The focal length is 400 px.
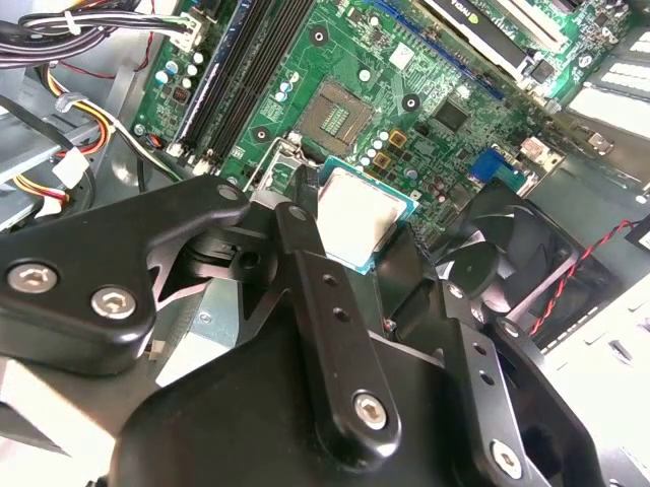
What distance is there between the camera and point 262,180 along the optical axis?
11.76 inches

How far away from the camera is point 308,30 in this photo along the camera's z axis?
254mm

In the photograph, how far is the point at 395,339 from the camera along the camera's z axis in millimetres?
125

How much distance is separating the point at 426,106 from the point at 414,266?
0.181 meters

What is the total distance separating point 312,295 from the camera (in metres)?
0.081

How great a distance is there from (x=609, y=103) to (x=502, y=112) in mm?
62

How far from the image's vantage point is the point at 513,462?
67mm

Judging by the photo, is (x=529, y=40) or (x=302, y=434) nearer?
(x=302, y=434)

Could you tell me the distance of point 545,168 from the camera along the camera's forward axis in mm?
264

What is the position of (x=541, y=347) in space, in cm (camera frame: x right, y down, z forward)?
(10.0, 4.9, 18.2)

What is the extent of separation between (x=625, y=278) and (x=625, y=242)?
1.8cm

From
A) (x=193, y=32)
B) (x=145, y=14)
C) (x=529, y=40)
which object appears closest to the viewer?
(x=145, y=14)

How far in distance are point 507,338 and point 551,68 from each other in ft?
0.758

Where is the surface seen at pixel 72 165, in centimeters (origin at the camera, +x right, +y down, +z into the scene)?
(-14.0, -4.2, 22.1)

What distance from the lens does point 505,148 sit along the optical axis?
29.3 cm

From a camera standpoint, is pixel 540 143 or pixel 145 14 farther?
pixel 540 143

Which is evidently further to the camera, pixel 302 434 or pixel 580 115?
pixel 580 115

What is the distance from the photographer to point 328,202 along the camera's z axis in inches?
5.81

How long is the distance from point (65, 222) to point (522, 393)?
0.366 feet

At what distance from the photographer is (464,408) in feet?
0.247

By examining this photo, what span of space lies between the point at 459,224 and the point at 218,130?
17.6cm

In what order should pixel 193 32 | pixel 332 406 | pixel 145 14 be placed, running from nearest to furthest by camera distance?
pixel 332 406 < pixel 145 14 < pixel 193 32

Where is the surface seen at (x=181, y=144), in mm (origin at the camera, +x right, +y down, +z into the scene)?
(-97, -66, 272)
